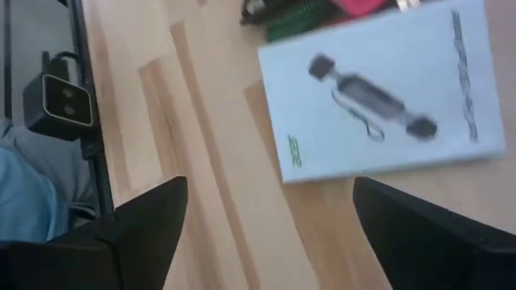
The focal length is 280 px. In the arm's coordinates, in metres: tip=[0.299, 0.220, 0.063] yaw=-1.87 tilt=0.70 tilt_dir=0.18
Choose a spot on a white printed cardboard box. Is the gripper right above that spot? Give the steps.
White printed cardboard box: at (383, 99)
Where the gripper would land: (306, 195)
Error right in the image: about 0.050 m
Error up in the image: about 0.050 m
Image right, in the arm's axes = (cos(yaw), sin(yaw)) = (cos(-1.87), sin(-1.87)) = (-0.295, -0.956)
Image up, in the arm's axes = (-sin(yaw), cos(yaw)) = (0.956, -0.295)
Move = error right * image right + error up * image up = 0.050 * (-0.295, -0.956) + 0.050 * (0.956, -0.295) = (0.033, -0.063) m
Goal = tip + move = (0.299, 0.220) + (0.033, -0.063) = (0.332, 0.157) m
Length of the move = sqrt(0.033^2 + (-0.063)^2) = 0.071 m
Lined up (within 0.02 m)? 0.071 >= 0.02, so no
